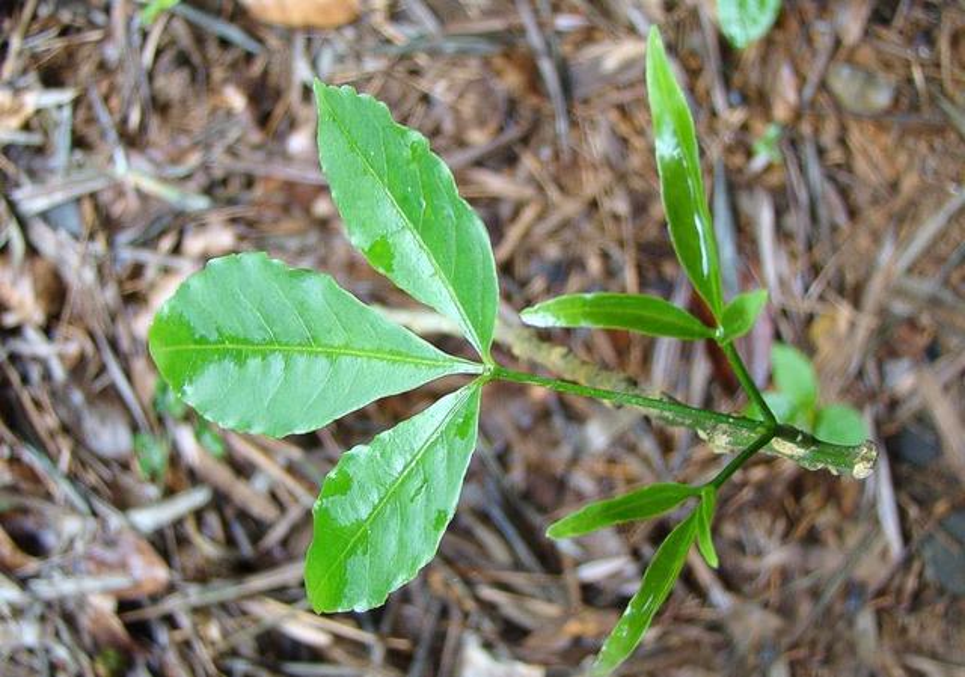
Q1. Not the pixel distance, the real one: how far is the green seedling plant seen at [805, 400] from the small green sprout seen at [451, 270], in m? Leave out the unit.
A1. 0.164

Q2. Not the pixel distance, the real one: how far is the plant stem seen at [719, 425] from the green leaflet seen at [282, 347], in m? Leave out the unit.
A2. 0.089

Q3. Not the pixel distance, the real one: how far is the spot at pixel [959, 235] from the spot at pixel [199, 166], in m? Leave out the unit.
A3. 0.255

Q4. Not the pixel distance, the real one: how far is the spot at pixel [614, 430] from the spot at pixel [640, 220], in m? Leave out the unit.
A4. 0.071

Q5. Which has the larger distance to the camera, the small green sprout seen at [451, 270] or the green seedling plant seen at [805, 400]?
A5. green seedling plant

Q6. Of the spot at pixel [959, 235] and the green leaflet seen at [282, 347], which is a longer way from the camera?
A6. spot at pixel [959, 235]

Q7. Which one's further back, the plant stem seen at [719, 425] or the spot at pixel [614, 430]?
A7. spot at pixel [614, 430]

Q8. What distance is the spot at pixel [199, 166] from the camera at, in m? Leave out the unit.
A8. 0.448

